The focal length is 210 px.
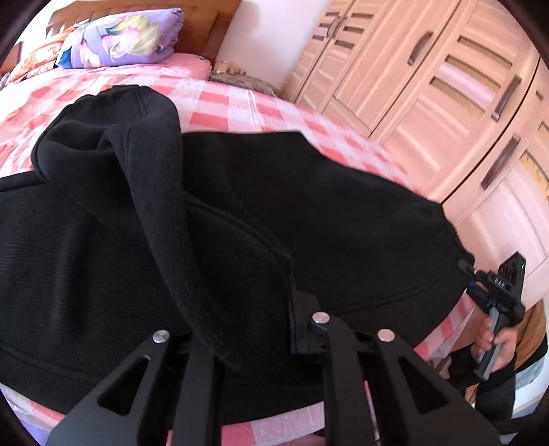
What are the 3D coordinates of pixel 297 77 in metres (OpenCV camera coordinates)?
(0.186, -1.168, 1.358)

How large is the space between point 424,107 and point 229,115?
2.163 ft

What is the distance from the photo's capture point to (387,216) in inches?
10.98

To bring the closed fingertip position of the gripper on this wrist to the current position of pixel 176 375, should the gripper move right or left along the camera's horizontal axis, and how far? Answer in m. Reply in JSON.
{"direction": "left", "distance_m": 0.034}

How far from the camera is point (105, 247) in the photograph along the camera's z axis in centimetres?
11.5

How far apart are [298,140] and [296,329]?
0.816 ft

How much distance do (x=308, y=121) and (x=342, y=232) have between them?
0.347m

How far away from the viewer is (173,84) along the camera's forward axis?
1.116ft

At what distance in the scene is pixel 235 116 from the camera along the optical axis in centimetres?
33.0

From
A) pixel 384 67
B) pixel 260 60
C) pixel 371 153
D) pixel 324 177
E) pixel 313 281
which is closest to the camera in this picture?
pixel 313 281

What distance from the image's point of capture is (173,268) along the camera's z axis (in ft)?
0.244

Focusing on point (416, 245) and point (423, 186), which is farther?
point (423, 186)

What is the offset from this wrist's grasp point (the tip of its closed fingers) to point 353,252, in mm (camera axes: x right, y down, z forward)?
(85, -7, 82)

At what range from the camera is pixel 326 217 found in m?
0.223

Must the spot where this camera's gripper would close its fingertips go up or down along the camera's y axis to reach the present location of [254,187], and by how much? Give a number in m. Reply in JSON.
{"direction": "up", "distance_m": 0.072}

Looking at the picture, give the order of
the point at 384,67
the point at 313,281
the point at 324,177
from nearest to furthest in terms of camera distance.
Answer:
the point at 313,281 < the point at 324,177 < the point at 384,67

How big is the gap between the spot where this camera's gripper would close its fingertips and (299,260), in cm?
5.4

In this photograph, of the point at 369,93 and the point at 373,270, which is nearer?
the point at 373,270

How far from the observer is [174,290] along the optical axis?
71mm

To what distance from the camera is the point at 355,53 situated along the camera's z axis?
785 mm

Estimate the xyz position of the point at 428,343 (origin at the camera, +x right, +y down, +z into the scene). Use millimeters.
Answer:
(203, 154, 190)

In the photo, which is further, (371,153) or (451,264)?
(371,153)

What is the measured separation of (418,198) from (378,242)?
0.671ft

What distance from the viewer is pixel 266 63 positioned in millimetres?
1397

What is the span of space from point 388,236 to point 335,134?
1.088 ft

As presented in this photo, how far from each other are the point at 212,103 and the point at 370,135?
67.7 cm

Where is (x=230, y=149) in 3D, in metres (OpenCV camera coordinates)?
(-0.045, -0.080, 0.208)
